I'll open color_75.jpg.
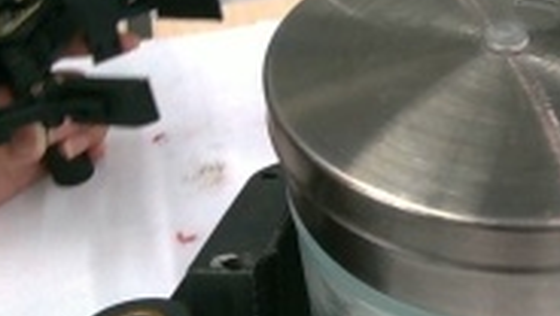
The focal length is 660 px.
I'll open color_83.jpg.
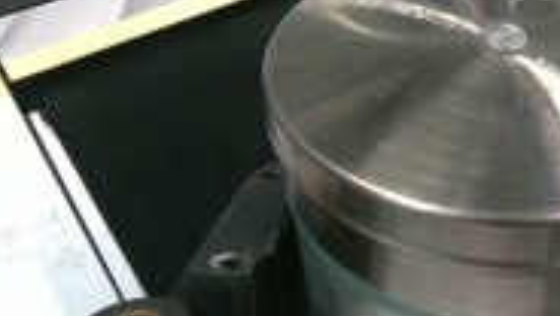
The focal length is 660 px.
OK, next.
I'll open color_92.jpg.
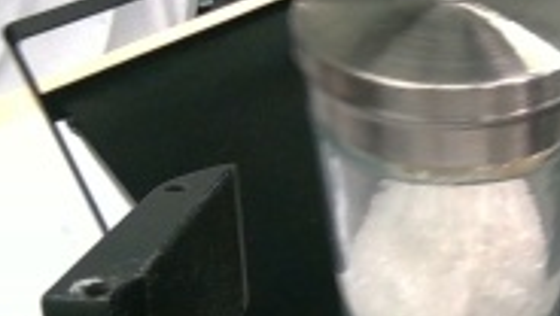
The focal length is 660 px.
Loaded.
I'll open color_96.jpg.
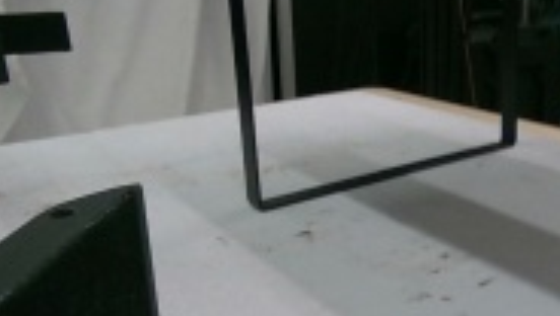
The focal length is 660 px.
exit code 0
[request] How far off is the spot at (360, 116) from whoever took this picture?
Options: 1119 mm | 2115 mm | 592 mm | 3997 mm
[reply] 592 mm
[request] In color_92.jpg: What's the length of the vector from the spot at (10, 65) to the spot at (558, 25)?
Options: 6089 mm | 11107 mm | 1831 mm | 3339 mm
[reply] 1831 mm
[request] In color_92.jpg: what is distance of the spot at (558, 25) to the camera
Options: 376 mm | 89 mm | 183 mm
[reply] 89 mm
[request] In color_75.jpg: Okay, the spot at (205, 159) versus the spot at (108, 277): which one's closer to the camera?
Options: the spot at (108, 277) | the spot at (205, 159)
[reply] the spot at (108, 277)
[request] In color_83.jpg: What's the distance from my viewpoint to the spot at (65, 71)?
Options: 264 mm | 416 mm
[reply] 264 mm
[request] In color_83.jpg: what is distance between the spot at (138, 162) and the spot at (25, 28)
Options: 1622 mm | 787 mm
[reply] 1622 mm
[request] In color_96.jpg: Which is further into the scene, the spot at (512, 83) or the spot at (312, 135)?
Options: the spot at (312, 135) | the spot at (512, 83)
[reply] the spot at (312, 135)
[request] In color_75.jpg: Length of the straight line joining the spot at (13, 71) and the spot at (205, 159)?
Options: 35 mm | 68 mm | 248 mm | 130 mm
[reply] 130 mm
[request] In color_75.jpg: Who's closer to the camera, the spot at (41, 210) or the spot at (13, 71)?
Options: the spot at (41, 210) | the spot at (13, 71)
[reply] the spot at (13, 71)
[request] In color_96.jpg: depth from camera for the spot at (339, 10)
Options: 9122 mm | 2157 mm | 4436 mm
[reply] 2157 mm
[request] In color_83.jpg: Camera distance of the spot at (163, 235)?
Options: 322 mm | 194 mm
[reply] 194 mm
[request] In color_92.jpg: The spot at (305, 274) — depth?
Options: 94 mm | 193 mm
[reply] 193 mm
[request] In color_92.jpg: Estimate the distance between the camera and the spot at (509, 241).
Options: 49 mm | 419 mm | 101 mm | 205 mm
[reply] 101 mm
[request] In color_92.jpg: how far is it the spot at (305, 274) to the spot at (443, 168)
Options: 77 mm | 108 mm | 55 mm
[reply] 108 mm
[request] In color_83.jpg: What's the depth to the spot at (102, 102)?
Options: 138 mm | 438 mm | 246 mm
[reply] 246 mm
